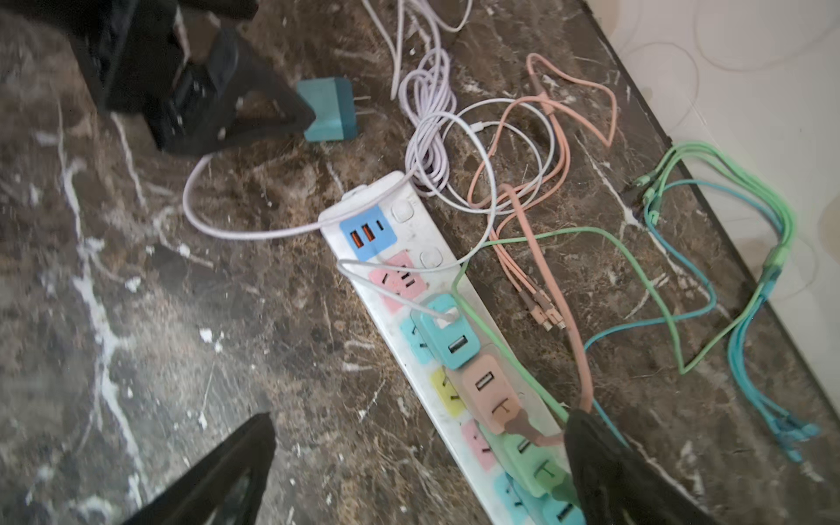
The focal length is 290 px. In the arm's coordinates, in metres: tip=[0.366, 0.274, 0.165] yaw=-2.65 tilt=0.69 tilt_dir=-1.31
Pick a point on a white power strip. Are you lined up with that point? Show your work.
White power strip: at (395, 236)
Spot straight below the gripper: (382, 365)
Gap right in the picture ≈ 0.006 m
Gap up in the picture ≈ 0.094 m
Picture right, in the arm's axes = (cos(yaw), sin(yaw)) = (cos(-2.65), sin(-2.65)) = (-0.882, -0.472)
Picture up, in the arm's axes = (-sin(yaw), cos(yaw)) = (0.472, -0.882)
Move = gap right × picture right + gap up × picture up = 0.006 × (-0.882, -0.472) + 0.094 × (0.472, -0.882) = (0.039, -0.086) m
New position = tip + move = (0.366, 0.274) + (0.039, -0.086) = (0.405, 0.188) m
Length of the move = √(0.039² + (-0.086)²) = 0.094 m
Lined up (within 0.02 m)? 0.094 ≥ 0.02, so no
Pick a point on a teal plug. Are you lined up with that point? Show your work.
Teal plug: at (328, 93)
Spot straight below the gripper: (382, 365)
Gap right in the picture ≈ -0.051 m
Gap up in the picture ≈ 0.204 m
Picture right, in the arm's axes = (cos(yaw), sin(yaw)) = (cos(-2.65), sin(-2.65)) = (-0.882, -0.472)
Picture up, in the arm's axes = (-sin(yaw), cos(yaw)) = (0.472, -0.882)
Move = gap right × picture right + gap up × picture up = -0.051 × (-0.882, -0.472) + 0.204 × (0.472, -0.882) = (0.141, -0.156) m
New position = tip + move = (0.366, 0.274) + (0.141, -0.156) = (0.507, 0.118) m
Length of the move = √(0.141² + (-0.156)²) = 0.210 m
Lined up (within 0.02 m)? 0.210 ≥ 0.02, so no
